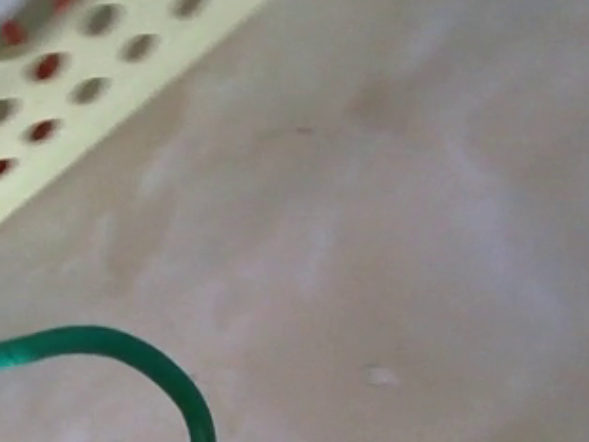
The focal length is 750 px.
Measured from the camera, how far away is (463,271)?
5.94 inches

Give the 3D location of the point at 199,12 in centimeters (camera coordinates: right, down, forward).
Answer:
(-2.1, -4.5, 15.9)

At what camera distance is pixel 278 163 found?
0.167m

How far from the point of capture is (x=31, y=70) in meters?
0.144

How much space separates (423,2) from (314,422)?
0.091 metres

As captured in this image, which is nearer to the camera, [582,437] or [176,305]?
[582,437]

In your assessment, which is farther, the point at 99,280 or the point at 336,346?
the point at 99,280

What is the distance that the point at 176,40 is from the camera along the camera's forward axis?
6.44 inches

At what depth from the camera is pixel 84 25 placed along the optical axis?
140 mm

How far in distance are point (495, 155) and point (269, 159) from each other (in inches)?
1.88

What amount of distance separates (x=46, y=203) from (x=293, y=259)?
0.070m

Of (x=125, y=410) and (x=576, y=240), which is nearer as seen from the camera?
(x=576, y=240)

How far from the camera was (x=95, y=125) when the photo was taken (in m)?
0.173

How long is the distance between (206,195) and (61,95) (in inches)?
1.58

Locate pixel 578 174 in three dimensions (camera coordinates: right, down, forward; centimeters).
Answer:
(5.3, -0.9, 14.7)

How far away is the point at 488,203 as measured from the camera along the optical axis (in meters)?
0.152

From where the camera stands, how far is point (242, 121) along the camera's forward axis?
172 mm

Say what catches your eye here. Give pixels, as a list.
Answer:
- green cable (127, 348)
